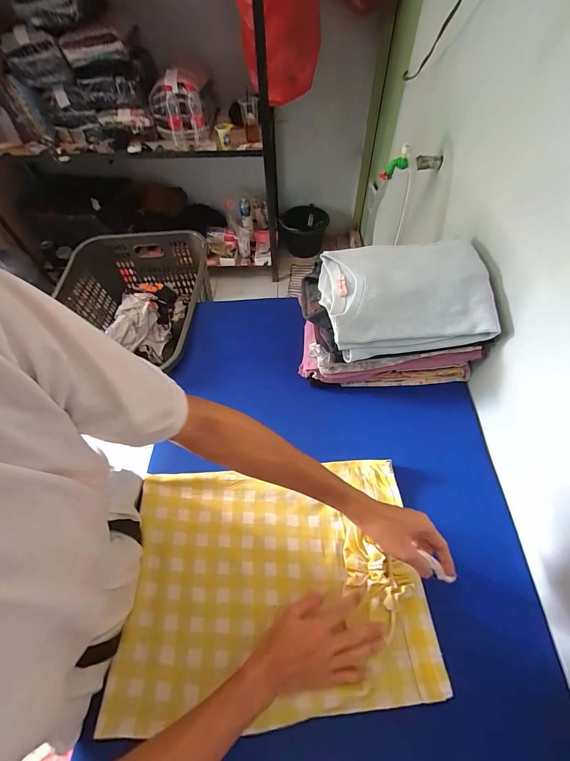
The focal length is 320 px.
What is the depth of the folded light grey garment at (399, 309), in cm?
61.4
